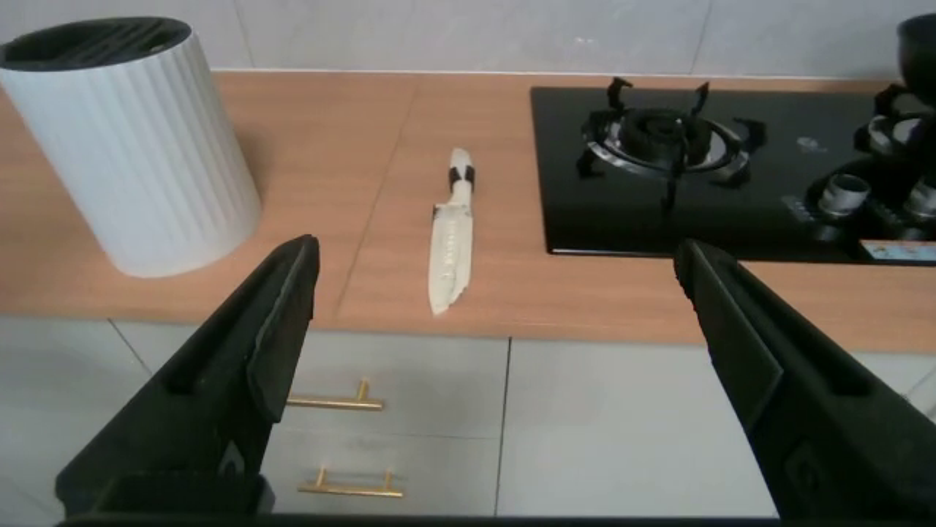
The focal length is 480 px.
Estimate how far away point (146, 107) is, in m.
0.37
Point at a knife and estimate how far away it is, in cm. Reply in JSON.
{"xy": [454, 221], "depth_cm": 48.9}
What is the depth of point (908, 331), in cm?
40.9
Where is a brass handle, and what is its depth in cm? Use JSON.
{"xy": [340, 403], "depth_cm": 50.3}
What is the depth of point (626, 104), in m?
0.71
